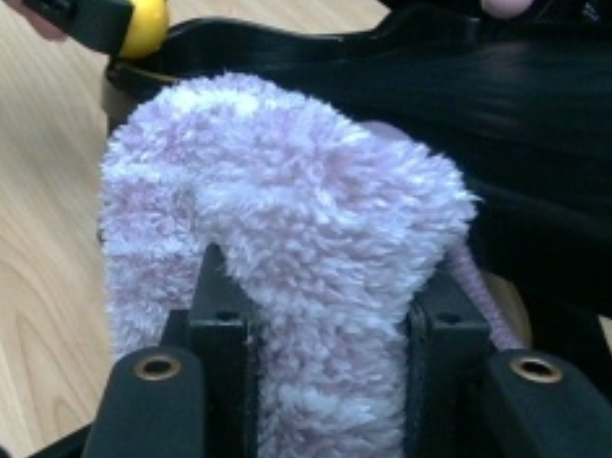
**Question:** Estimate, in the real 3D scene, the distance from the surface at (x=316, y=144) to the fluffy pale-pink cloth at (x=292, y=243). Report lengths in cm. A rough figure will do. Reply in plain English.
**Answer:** A straight line from the surface at (x=316, y=144) to the fluffy pale-pink cloth at (x=292, y=243) would be 2 centimetres long.

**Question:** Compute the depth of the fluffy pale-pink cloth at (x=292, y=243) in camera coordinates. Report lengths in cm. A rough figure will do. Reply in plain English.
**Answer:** The fluffy pale-pink cloth at (x=292, y=243) lies at roughly 9 centimetres from the camera.

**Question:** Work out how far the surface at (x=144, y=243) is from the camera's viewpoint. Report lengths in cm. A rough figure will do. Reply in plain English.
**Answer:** In this image, the depth of the surface at (x=144, y=243) is roughly 11 centimetres.

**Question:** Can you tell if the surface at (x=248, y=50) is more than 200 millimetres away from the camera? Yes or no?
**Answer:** yes

